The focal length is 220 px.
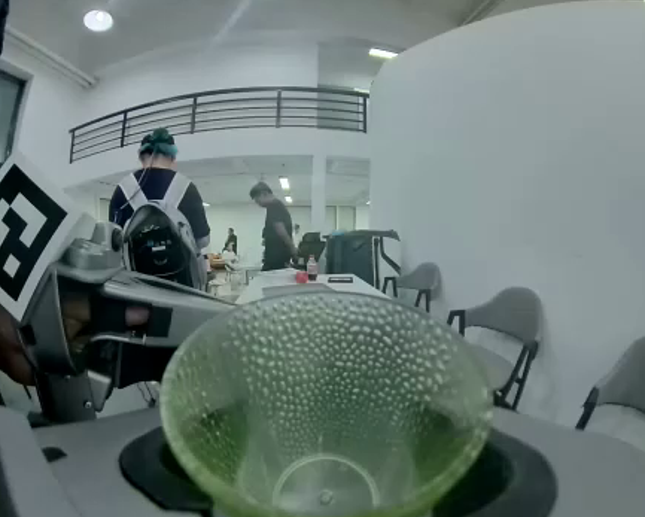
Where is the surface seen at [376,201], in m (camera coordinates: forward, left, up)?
(3.366, -0.803, 0.866)

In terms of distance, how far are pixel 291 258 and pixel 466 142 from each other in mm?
1905

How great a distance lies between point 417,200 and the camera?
7.171 feet

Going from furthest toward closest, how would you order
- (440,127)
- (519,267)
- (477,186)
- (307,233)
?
(307,233)
(440,127)
(477,186)
(519,267)

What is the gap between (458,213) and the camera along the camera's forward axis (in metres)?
1.585

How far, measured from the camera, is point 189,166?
12.760 feet

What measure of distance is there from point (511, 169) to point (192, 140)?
439.9cm

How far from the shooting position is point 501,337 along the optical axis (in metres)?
1.080

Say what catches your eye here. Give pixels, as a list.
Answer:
- cup (323, 422)

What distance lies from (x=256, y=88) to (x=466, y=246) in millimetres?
4228

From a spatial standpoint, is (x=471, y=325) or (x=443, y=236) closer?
(x=471, y=325)

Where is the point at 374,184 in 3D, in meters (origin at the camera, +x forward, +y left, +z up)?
(3.438, -0.800, 1.168)

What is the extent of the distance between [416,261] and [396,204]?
82.6cm

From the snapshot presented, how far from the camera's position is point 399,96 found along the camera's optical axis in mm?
2456

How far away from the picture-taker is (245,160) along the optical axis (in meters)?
3.879

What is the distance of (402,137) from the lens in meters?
2.452

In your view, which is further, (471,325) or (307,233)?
(307,233)

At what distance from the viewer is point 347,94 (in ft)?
11.972
